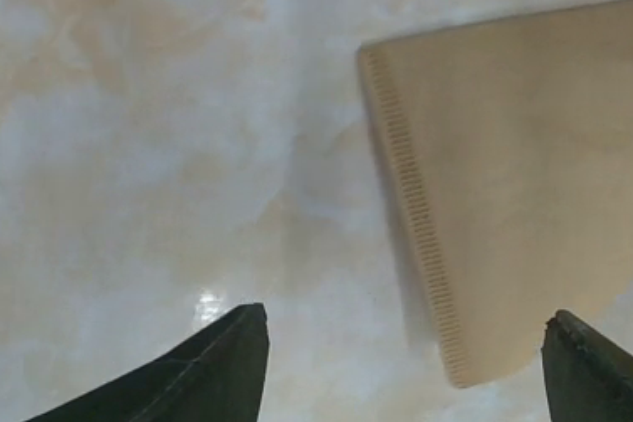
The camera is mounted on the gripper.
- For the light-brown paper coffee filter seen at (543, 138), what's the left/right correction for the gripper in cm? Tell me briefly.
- Approximately 5 cm to the right.
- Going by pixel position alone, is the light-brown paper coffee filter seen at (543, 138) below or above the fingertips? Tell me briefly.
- The light-brown paper coffee filter seen at (543, 138) appears above the fingertips in the photo.
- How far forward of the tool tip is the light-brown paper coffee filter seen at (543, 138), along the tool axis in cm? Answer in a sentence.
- I'd say 9 cm.
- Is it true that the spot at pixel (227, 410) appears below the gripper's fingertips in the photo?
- Yes.
